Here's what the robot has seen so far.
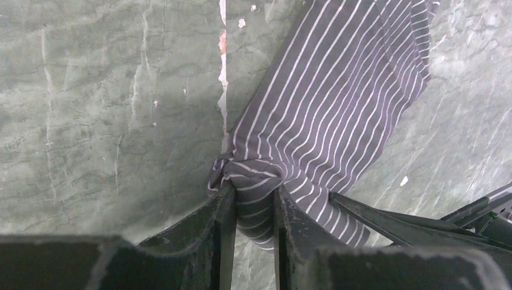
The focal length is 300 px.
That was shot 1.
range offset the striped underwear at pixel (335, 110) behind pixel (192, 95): 3.4 centimetres
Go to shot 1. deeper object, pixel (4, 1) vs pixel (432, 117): Pixel (432, 117)
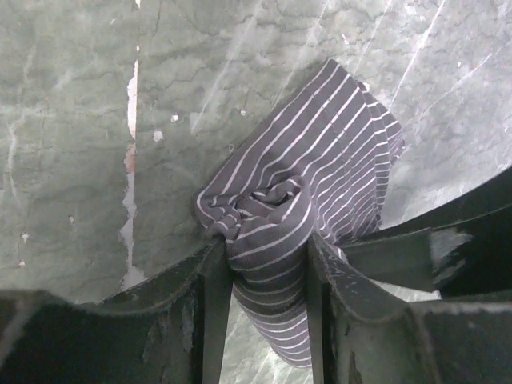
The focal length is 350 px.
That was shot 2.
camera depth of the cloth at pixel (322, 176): 15.8 centimetres
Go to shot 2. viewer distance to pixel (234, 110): 14.0 centimetres
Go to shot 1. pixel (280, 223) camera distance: 9.2 centimetres
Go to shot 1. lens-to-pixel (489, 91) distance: 27.9 centimetres
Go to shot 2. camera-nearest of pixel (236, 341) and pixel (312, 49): Pixel (312, 49)
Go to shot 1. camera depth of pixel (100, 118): 12.0 centimetres
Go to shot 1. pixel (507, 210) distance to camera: 41.8 centimetres
